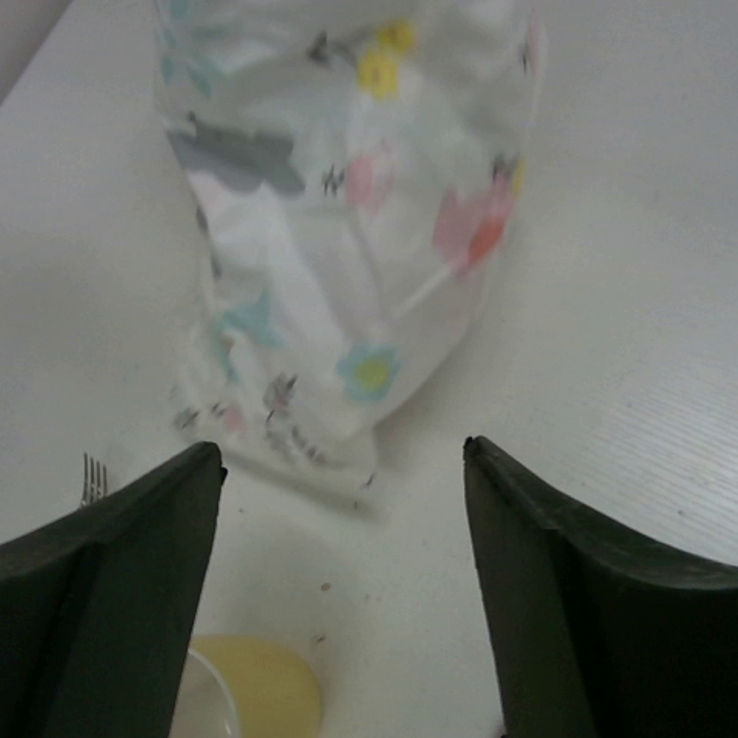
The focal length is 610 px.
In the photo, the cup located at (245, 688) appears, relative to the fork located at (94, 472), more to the right.
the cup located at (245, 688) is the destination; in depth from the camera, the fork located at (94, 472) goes closer
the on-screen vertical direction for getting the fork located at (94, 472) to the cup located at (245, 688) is down
